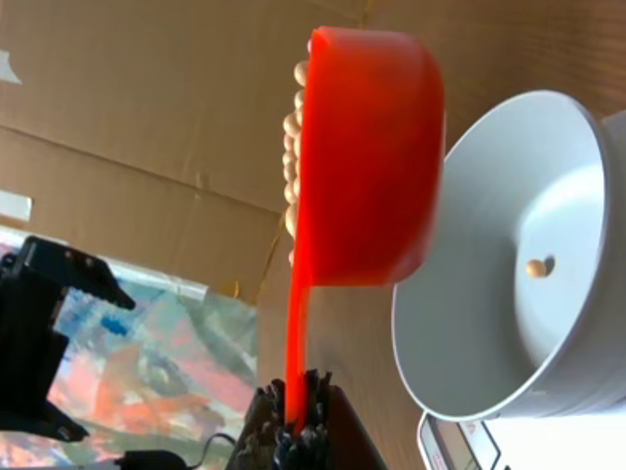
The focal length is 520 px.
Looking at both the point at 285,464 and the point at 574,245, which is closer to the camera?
the point at 285,464

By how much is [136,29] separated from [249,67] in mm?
203

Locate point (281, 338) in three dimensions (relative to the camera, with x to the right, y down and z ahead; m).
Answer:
(-0.048, 0.158, 0.791)

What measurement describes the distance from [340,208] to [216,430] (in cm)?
128.4

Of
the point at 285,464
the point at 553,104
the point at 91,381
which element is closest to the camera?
the point at 285,464

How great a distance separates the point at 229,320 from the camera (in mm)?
1132

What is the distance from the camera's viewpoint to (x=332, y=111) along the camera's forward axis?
94 mm

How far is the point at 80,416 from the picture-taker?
3.956 feet

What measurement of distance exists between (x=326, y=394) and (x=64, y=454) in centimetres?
140.8

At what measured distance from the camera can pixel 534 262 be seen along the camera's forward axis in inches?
8.72

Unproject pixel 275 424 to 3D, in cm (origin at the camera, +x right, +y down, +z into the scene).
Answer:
(-0.6, 3.0, 8.1)

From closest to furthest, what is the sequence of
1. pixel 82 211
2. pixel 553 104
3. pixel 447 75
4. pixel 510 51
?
1. pixel 553 104
2. pixel 510 51
3. pixel 447 75
4. pixel 82 211

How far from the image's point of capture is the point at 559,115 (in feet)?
0.592

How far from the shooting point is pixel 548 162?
0.211m

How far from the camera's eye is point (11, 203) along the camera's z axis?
3.215 feet

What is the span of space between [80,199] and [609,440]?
3.262ft

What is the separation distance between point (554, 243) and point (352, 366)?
30.7cm

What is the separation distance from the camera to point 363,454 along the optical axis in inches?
2.65

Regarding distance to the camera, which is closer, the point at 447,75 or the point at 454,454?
the point at 454,454

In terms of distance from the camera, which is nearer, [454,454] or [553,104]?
[553,104]

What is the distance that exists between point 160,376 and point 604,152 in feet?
3.858

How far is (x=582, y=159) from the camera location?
199 millimetres

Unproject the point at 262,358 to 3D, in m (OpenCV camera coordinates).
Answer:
(-0.086, 0.209, 0.870)
